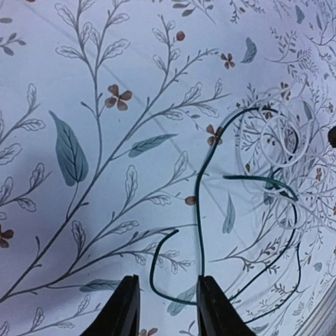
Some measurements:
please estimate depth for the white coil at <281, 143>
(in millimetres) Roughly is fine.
~176 millimetres

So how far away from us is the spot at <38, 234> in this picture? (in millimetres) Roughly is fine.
~96 millimetres

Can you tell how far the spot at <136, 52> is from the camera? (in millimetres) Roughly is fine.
~117 millimetres

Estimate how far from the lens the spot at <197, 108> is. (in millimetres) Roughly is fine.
~136 millimetres

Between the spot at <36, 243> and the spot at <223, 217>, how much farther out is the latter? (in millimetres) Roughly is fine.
~52 millimetres

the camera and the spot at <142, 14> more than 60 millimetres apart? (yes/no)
yes

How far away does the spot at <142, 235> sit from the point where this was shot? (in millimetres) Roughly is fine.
~121 millimetres

